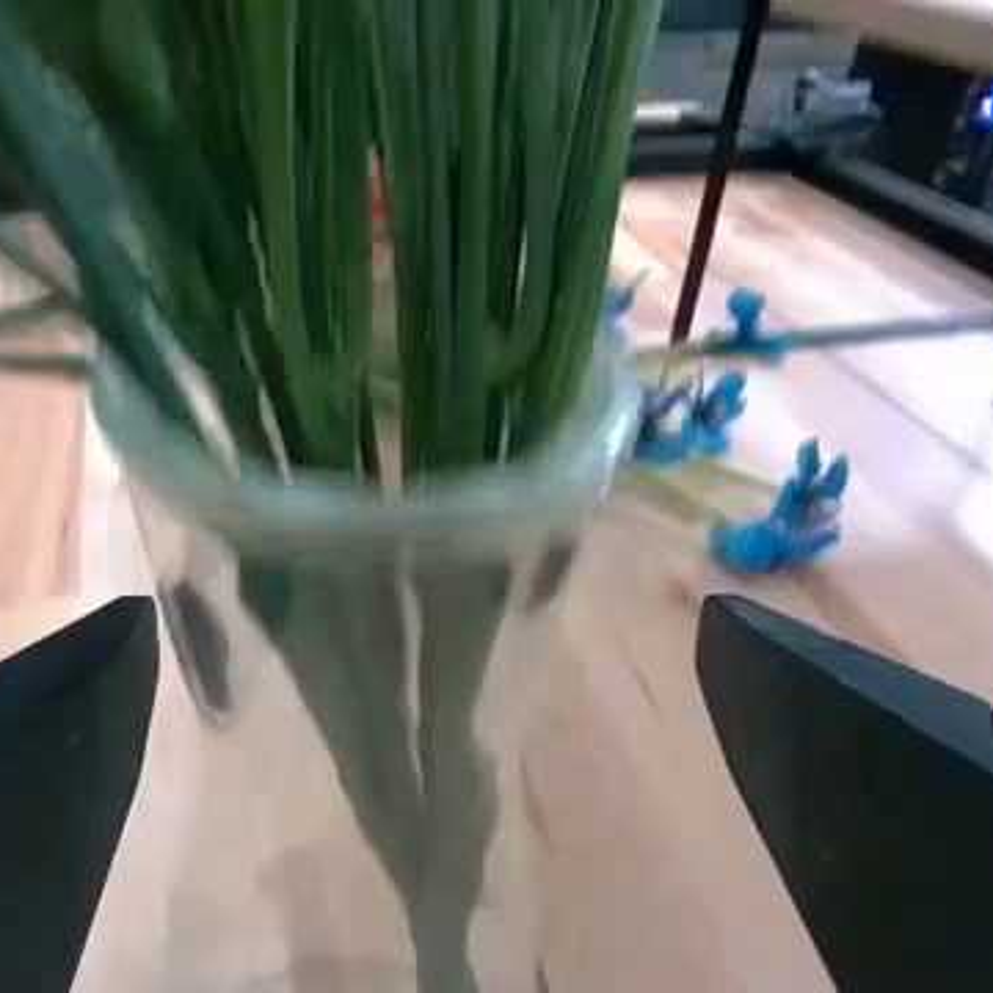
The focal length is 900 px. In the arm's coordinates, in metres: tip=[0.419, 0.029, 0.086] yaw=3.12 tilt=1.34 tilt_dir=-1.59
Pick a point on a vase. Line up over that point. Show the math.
Vase: at (346, 922)
Spot straight below the gripper: (453, 641)
Offset right in the picture ≈ -0.017 m
Offset up in the picture ≈ 0.020 m (measured in the arm's xy plane; from this camera angle, the point appears below the landing spot)
Picture right, in the arm's axes = (cos(yaw), sin(yaw)) = (cos(3.12), sin(3.12)) = (-1.000, 0.022)
Picture up, in the arm's axes = (-sin(yaw), cos(yaw)) = (-0.022, -1.000)
Move = offset right × picture right + offset up × picture up = -0.017 × (-1.000, 0.022) + 0.020 × (-0.022, -1.000) = (0.017, -0.020) m
Target = tip + move = (0.419, 0.029) + (0.017, -0.020) = (0.436, 0.009) m
Length of the move = √(0.017² + (-0.020)²) = 0.026 m
Lined up before the move (within 0.02 m)? 0.026 ≥ 0.02, so no
